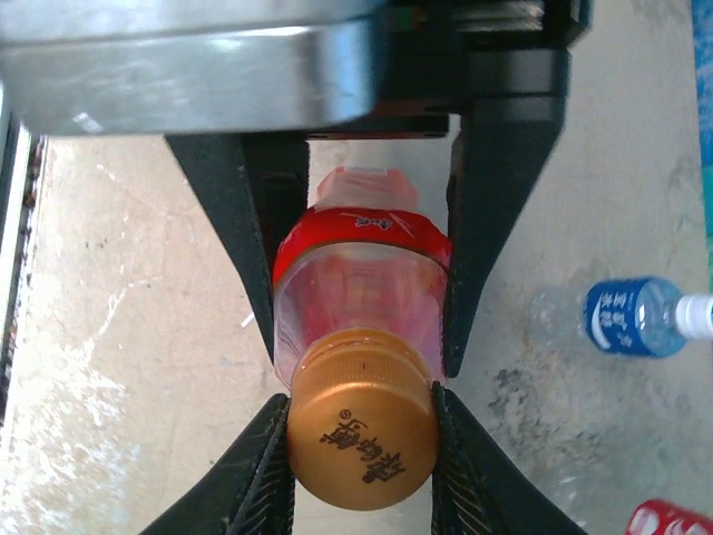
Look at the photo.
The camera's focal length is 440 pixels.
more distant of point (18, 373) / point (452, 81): point (18, 373)
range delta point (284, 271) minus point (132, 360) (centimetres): -18
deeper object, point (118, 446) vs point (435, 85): point (118, 446)
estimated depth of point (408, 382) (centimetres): 8
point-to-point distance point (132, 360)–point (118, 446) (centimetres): 6
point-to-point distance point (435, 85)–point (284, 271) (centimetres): 6
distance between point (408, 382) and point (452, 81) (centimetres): 6
